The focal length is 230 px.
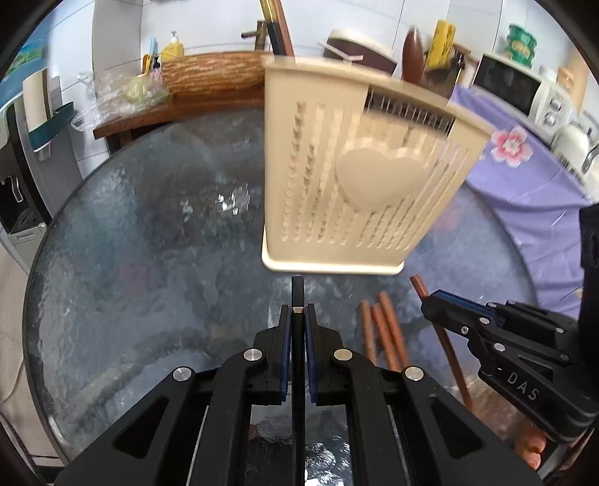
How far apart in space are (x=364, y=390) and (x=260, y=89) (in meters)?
0.806

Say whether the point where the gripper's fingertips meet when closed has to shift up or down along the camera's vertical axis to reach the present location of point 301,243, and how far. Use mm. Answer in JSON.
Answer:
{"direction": "up", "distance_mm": 41}

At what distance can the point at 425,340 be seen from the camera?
0.167m

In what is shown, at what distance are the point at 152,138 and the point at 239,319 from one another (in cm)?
41.4

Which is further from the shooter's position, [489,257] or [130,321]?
[489,257]

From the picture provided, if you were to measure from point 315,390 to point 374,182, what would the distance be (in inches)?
4.43

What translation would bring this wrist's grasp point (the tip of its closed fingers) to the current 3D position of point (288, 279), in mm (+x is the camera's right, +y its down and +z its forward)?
(-9, -12, 60)

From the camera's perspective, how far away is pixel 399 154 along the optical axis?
0.110 m

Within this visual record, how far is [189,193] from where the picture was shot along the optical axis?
9.74 inches

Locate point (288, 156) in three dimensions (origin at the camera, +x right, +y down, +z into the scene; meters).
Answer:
(-0.006, -0.050, 0.113)

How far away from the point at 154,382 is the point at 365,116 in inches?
8.24

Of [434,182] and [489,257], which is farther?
[489,257]

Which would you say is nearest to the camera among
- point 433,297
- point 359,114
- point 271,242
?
point 359,114

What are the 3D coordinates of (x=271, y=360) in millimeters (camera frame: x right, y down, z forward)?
(-10, 41, 79)

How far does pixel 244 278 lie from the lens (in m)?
0.186

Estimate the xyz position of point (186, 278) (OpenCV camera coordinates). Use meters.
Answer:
(-0.096, 0.023, 0.178)

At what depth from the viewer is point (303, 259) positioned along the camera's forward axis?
0.620 feet

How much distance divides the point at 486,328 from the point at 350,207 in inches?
4.41

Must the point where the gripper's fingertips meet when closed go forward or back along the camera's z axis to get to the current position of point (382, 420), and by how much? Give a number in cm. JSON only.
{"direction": "back", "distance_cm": 8.3}

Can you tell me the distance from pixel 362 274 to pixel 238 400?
16.7 centimetres

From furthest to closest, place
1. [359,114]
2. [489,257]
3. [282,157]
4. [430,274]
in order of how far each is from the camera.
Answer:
[489,257], [430,274], [282,157], [359,114]

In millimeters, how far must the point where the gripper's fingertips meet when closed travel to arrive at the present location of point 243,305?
59

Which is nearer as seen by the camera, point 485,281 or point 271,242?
point 271,242

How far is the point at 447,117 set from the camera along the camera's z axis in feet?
0.288

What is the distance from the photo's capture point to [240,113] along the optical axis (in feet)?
1.465

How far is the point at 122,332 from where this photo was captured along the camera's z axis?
0.136 m

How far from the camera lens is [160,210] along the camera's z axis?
8.84 inches
